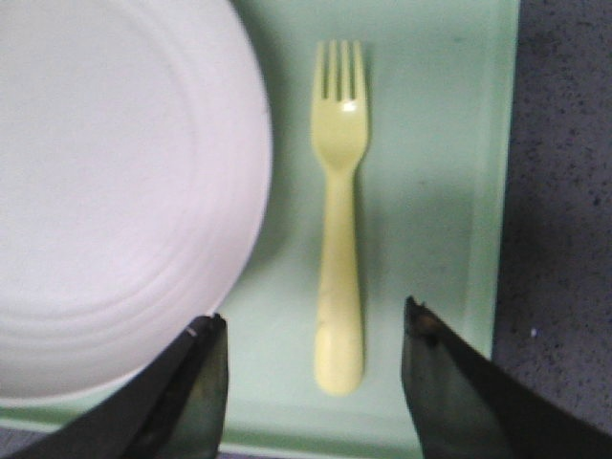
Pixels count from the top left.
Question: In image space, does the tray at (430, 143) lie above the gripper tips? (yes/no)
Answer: Yes.

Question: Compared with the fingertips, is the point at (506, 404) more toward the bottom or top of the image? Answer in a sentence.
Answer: The point at (506, 404) is closer to the bottom edge than the fingertips.

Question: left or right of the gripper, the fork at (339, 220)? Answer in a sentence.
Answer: Measured against the claw, the fork at (339, 220) lies right.

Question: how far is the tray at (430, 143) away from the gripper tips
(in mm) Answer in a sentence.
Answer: The Euclidean distance from the gripper fingertips to the tray at (430, 143) is 127 mm.

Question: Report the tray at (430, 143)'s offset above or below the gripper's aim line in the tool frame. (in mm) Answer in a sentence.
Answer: For the arm to point straight at the tray at (430, 143), its up/down shift in the gripper frame is 28 mm up.

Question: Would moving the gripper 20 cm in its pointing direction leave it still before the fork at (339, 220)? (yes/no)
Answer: no

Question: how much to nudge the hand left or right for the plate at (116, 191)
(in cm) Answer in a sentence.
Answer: The left/right gap between the gripper fingers and the plate at (116, 191) measures 9.0 cm left.

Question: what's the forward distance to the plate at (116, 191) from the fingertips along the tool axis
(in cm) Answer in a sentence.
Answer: Along where the gripper points, the separation between its tips and the plate at (116, 191) is 10.9 cm.

